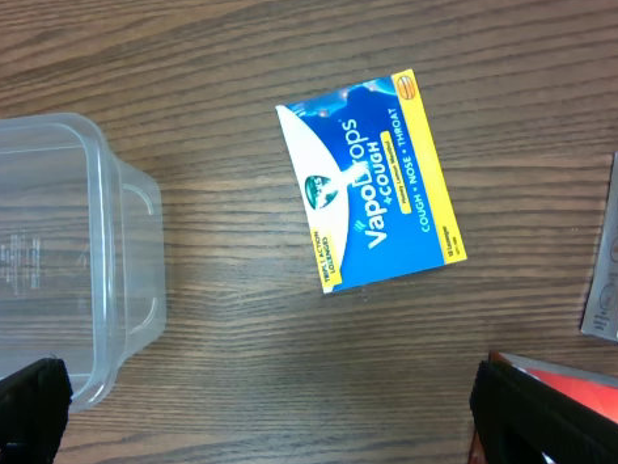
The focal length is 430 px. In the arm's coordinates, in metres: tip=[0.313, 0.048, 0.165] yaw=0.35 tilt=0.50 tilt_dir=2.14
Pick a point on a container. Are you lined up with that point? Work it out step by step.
Container: pixel (8, 236)
Spot straight below the gripper: (298, 298)
Offset right in the image ≈ -0.206 m
Offset up in the image ≈ 0.039 m
Image right, in the arm's axes = (cos(yaw), sin(yaw)) = (cos(0.35), sin(0.35)) = (0.939, 0.343)
Image up, in the arm's axes = (-sin(yaw), cos(yaw)) = (-0.343, 0.939)
Move = offset right × image right + offset up × image up = -0.206 × (0.939, 0.343) + 0.039 × (-0.343, 0.939) = (-0.207, -0.034) m
Target = tip + move = (0.313, 0.048) + (-0.207, -0.034) = (0.106, 0.014) m
Length of the move = √((-0.207)² + (-0.034)²) = 0.210 m
Lined up (within 0.02 m)? 0.210 ≥ 0.02, so no
